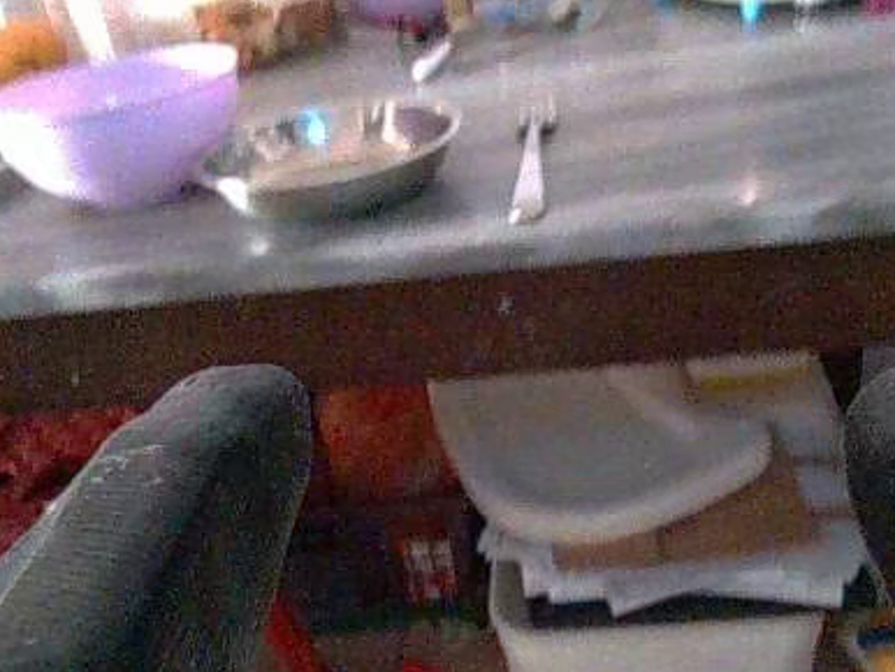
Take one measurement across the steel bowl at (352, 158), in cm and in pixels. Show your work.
Actual size ~ 12.7 cm
Endpoints: (197, 175), (446, 149)
Size in pixels = sqrt((446 - 197)**2 + (175 - 149)**2) = 250 px
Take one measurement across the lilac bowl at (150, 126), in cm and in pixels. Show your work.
Actual size ~ 12.3 cm
Endpoints: (0, 156), (234, 110)
Size in pixels = sqrt((234 - 0)**2 + (156 - 110)**2) = 238 px
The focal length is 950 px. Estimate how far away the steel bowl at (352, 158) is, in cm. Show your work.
Depth = focal length * actual size / size in pixels = 950 * 12.7 / 250 = 48.3 cm
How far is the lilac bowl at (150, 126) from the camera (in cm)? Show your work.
Depth = focal length * actual size / size in pixels = 950 * 12.3 / 238 = 49.1 cm
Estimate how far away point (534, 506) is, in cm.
89.1
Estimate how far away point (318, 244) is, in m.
0.441
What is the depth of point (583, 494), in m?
0.897
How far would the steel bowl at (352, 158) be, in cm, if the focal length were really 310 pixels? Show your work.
Depth = focal length * actual size / size in pixels = 310 * 12.7 / 250 = 15.7 cm
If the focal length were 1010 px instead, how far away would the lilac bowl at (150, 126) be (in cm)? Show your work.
Depth = focal length * actual size / size in pixels = 1010 * 12.3 / 238 = 52.2 cm
